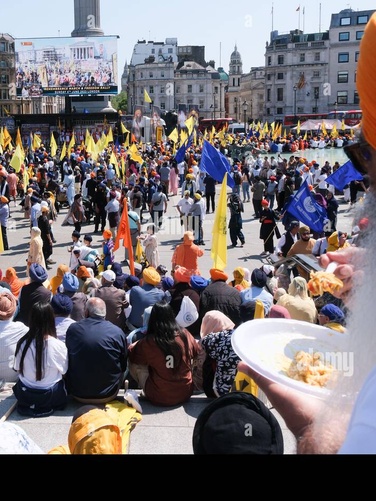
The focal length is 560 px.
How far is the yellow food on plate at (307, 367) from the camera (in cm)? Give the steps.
Edges: (291, 360), (332, 377)
Physical size ≈ 13.6 cm
Apparent size = √((332 − 291)² + (377 − 360)²) = 44 px
Distance from the camera = focal length × physical size ÷ apparent size = 560 × 13.6 ÷ 44 = 173.1 cm
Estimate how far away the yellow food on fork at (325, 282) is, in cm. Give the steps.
Edges: (307, 284), (343, 284)
Physical size ≈ 11.0 cm
Apparent size = 343 − 307 = 36 px
Distance from the camera = focal length × physical size ÷ apparent size = 560 × 11.0 ÷ 36 = 171.1 cm
